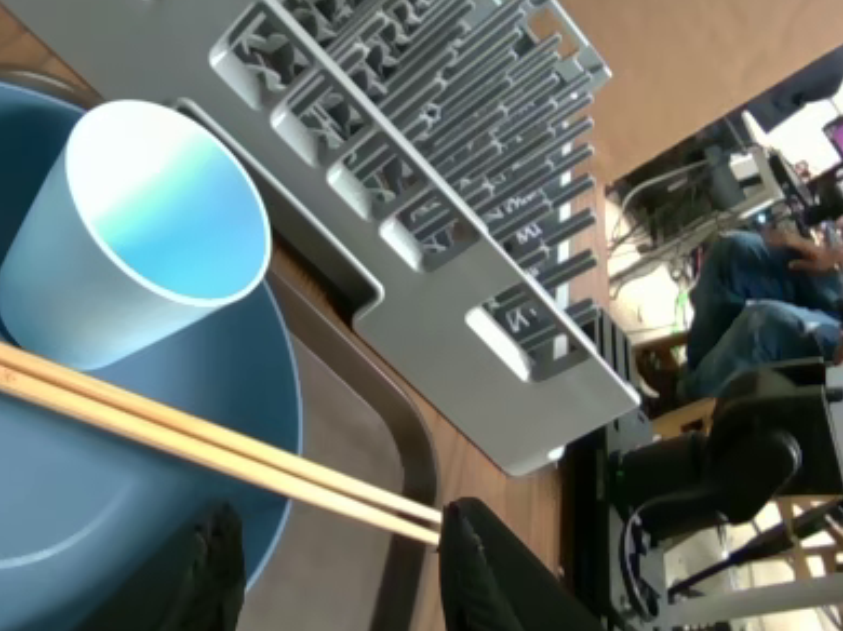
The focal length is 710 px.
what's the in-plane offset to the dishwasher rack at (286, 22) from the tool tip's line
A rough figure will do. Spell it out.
left two centimetres, up four centimetres
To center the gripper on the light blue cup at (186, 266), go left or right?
left
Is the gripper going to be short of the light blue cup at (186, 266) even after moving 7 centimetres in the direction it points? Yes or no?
yes
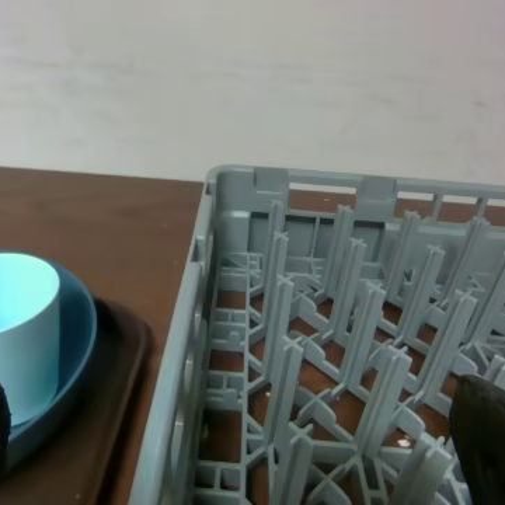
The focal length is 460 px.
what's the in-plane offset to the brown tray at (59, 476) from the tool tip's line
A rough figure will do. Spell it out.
left nine centimetres, down fourteen centimetres
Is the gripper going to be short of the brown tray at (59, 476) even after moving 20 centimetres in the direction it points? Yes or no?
no
